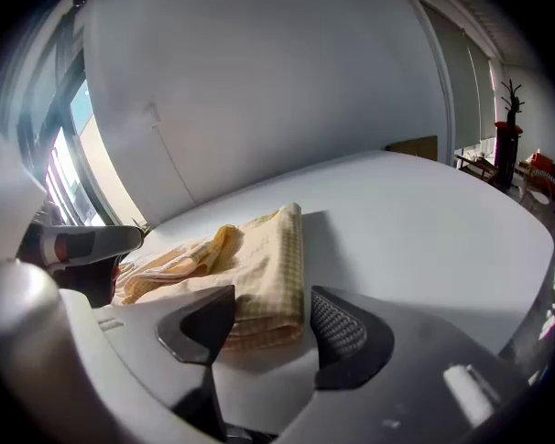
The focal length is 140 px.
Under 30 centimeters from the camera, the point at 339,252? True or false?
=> True.
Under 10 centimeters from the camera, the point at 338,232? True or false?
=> False.
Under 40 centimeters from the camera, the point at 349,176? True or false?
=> True.
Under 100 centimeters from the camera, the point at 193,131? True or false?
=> True.
